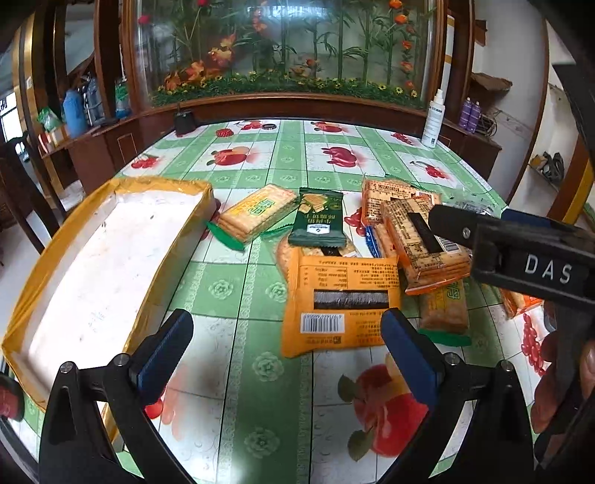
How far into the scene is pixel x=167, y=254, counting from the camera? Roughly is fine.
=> The camera is 17cm from pixel x=167, y=254.
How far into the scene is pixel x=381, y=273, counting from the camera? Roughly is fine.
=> The camera is 17cm from pixel x=381, y=273.
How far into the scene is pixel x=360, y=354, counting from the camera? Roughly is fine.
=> The camera is 15cm from pixel x=360, y=354.
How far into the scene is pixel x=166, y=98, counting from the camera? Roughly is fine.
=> The camera is 101cm from pixel x=166, y=98.
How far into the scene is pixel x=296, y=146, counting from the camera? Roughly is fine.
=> The camera is 42cm from pixel x=296, y=146.
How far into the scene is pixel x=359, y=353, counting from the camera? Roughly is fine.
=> The camera is 15cm from pixel x=359, y=353.
